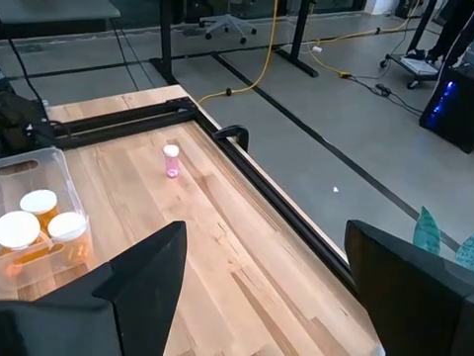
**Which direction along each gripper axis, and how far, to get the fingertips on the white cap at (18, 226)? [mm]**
281 mm to the left, 135 mm down, 242 mm forward

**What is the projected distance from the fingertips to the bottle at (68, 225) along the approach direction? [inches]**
approximately 11.1 in

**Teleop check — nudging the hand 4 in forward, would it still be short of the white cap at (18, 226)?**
yes

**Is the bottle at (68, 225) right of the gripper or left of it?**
left

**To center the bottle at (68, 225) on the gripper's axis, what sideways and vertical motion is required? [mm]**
244 mm to the left, 156 mm down

